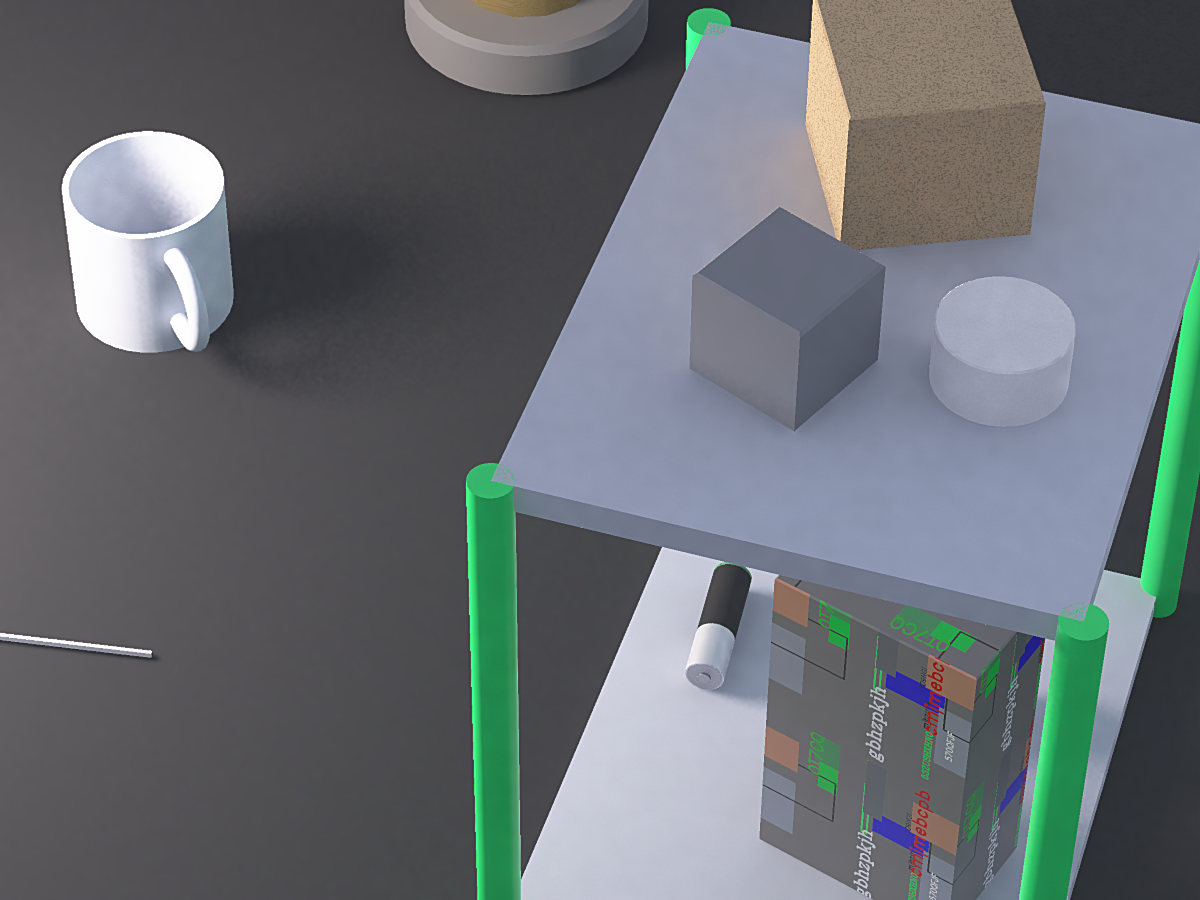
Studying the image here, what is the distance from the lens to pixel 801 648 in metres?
1.556

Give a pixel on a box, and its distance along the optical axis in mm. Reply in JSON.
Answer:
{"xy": [895, 742], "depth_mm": 1558}

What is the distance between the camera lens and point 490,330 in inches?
75.09

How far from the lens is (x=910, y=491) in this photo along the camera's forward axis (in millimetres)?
1422

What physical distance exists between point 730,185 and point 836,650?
0.196 meters

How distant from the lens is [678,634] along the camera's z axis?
174.5cm

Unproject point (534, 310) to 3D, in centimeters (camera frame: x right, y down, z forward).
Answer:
(-3.3, -7.1, 191.8)

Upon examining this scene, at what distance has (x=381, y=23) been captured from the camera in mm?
2079

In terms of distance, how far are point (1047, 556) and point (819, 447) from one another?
0.329ft

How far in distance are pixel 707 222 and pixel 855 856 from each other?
29.3 cm

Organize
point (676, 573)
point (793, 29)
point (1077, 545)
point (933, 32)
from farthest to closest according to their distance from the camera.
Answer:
point (793, 29) > point (676, 573) > point (933, 32) > point (1077, 545)

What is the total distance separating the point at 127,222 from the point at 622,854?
1.565ft

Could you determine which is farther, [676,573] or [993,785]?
[676,573]

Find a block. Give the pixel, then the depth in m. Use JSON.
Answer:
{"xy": [786, 317], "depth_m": 1.413}

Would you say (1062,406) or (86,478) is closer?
(1062,406)

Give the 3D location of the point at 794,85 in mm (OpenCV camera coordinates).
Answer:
(82, -154, 1589)

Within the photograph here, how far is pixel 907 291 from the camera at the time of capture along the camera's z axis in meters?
1.500

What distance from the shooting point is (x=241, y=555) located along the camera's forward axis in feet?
5.897

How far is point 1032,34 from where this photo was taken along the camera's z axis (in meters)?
3.098
